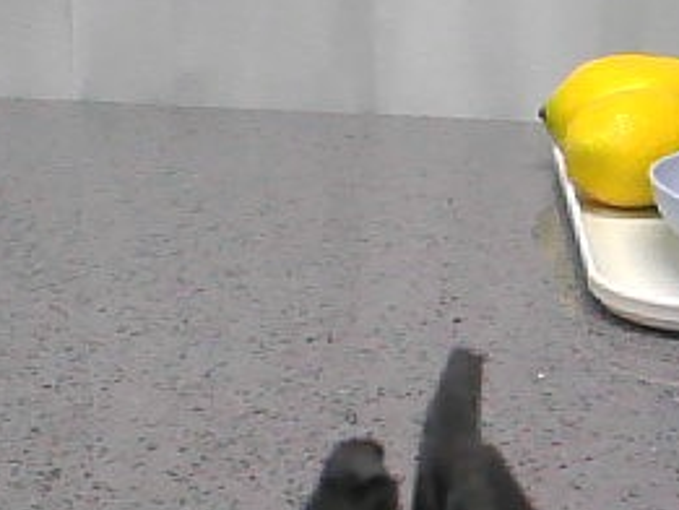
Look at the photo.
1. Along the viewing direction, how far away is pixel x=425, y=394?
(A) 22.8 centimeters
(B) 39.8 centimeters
B
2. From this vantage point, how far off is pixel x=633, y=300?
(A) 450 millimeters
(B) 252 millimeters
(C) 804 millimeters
A
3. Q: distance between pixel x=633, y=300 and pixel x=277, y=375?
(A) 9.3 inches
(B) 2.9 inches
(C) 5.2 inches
C
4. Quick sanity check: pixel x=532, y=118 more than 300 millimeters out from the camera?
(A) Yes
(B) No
A
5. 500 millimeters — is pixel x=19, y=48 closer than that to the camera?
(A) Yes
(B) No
B
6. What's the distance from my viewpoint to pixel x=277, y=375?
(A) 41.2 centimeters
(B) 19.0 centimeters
A
